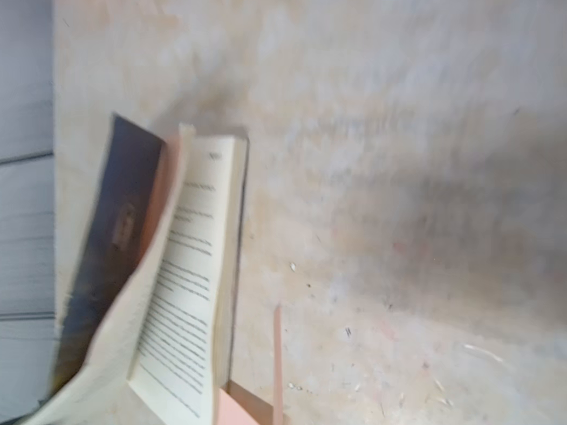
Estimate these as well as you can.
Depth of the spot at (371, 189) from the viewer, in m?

0.168 m.

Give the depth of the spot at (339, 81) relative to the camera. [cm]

18.1 cm.

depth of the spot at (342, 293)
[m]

0.177 m.

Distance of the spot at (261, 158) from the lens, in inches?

8.5 in.

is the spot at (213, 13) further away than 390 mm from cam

Nope.

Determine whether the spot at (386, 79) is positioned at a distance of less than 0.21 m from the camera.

Yep.

